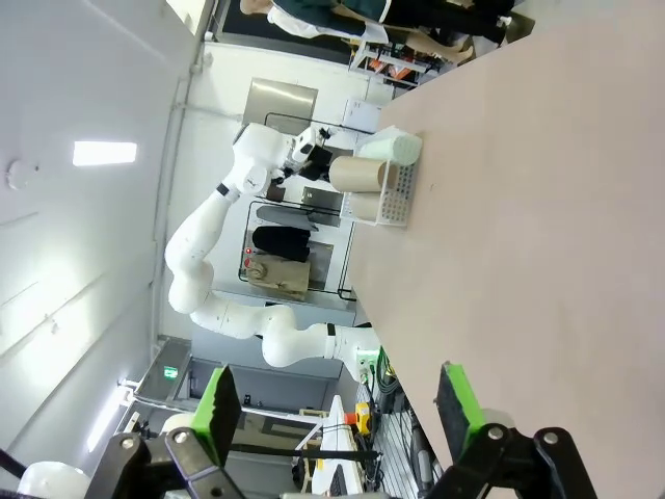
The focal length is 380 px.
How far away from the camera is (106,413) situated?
293.4 cm

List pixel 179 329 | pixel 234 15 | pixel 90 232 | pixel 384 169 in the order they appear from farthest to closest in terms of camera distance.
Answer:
1. pixel 179 329
2. pixel 234 15
3. pixel 90 232
4. pixel 384 169

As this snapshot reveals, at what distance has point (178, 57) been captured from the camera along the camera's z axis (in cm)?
306.4

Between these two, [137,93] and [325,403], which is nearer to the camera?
[137,93]

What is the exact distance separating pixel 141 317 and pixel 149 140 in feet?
6.25

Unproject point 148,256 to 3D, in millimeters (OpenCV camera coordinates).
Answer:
(-1986, -74, 3689)

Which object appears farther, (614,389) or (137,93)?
(137,93)

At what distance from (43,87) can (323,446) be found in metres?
2.25

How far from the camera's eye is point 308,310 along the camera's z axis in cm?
416.1

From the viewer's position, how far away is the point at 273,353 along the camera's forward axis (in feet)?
3.55

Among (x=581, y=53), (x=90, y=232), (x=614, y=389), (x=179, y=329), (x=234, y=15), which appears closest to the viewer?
(x=614, y=389)

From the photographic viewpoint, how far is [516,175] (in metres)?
0.42

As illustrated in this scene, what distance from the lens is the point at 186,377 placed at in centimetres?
440.2

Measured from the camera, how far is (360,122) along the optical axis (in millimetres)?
3821

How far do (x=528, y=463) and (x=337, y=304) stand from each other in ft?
14.51

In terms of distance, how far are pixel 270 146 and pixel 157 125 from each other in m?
2.92

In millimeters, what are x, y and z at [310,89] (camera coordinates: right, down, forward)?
(-272, -1889, 3832)

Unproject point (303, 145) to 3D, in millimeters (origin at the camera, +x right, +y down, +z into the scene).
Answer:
(-75, -284, 880)

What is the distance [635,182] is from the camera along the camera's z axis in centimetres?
23.7

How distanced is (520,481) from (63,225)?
2592 millimetres

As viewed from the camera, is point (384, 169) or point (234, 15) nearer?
point (384, 169)

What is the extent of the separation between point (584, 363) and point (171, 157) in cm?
408.1

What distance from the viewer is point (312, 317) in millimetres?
4192
